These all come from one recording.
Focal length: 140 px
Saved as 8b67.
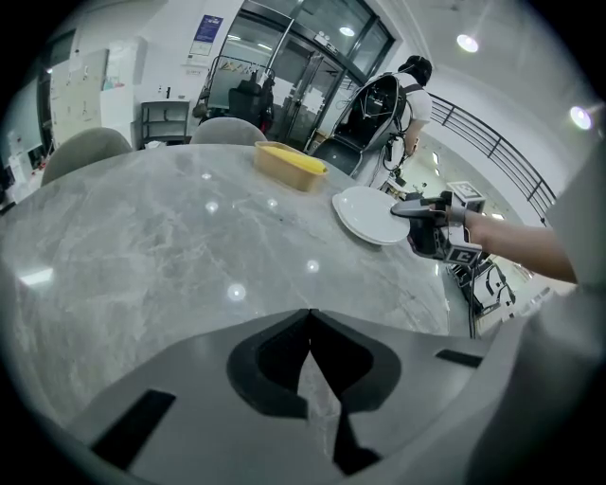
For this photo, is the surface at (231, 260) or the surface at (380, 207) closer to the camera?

the surface at (231, 260)

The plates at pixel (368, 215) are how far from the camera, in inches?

10.7 inches

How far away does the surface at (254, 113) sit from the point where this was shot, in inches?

64.0 inches

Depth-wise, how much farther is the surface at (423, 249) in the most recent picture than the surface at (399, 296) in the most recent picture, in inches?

1.7 inches

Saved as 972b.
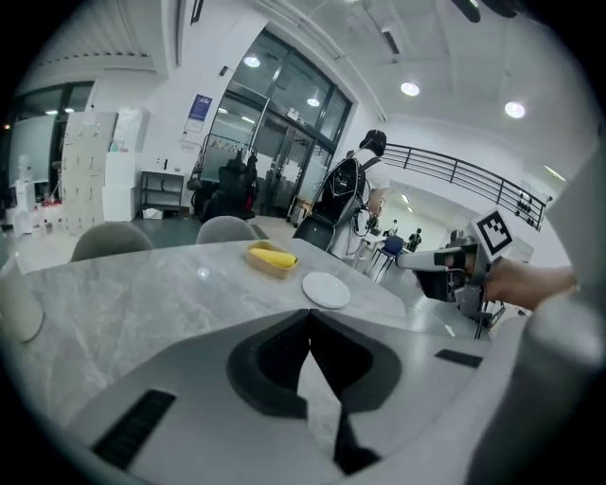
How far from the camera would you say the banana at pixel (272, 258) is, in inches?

17.8 inches

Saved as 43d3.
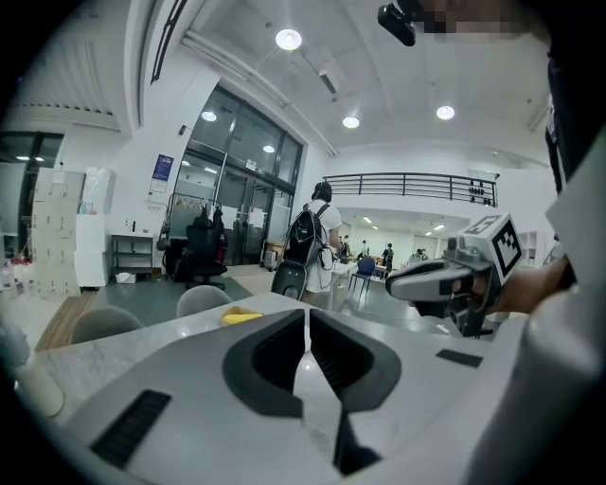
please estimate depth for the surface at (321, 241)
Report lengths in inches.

50.5 inches

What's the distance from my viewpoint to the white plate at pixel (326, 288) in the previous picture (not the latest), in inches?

18.2 inches

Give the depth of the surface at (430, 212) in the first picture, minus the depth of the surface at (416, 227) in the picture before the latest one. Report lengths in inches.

-158.8 inches

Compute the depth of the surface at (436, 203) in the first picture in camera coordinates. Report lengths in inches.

8.5 inches

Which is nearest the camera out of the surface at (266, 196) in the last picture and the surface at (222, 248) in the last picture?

the surface at (222, 248) in the last picture

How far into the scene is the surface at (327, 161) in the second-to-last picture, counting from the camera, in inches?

171.3 inches

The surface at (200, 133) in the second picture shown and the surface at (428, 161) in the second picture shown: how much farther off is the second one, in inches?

56.7 inches

